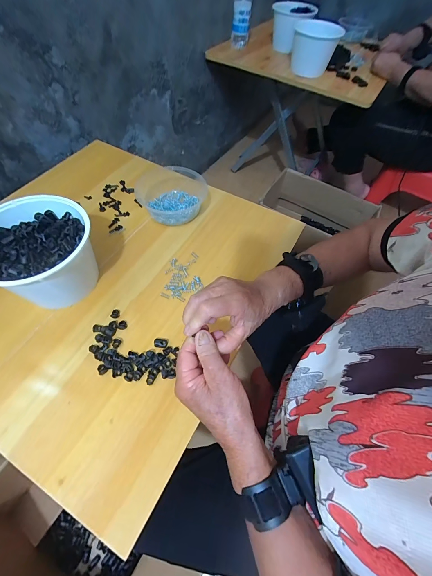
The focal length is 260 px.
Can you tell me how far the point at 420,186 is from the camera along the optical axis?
1.094 metres

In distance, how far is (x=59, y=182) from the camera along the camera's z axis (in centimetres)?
61.6

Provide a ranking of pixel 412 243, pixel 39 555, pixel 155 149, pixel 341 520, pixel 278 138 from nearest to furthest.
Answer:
1. pixel 341 520
2. pixel 412 243
3. pixel 39 555
4. pixel 155 149
5. pixel 278 138

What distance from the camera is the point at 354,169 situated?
1.147 m

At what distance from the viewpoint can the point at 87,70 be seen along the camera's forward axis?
2.180 feet

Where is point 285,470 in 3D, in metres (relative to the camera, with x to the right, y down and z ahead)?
(0.069, 0.182, 0.259)

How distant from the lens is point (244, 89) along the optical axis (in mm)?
1116

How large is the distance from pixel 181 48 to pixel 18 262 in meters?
0.947

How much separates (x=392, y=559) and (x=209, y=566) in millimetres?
310

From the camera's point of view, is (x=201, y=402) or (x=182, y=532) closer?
(x=201, y=402)

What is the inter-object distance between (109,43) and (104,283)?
66.3 centimetres

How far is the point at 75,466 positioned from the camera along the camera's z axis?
0.322 metres

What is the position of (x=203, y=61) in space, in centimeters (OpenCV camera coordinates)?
(-4.7, -87.9, 101.0)

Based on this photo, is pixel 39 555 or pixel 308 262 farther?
pixel 39 555

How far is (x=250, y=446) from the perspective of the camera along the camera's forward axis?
250 mm

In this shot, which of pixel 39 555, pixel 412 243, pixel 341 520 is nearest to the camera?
pixel 341 520

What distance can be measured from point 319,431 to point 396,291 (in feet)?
0.490

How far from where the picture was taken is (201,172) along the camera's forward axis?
1.427 m

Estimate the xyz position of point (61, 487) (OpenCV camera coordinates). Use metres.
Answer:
(-0.184, 0.239, 0.310)

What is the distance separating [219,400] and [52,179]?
2.082 ft

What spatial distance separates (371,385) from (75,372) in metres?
0.377

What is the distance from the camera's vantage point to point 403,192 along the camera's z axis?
3.868ft

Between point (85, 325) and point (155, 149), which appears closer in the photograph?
point (85, 325)
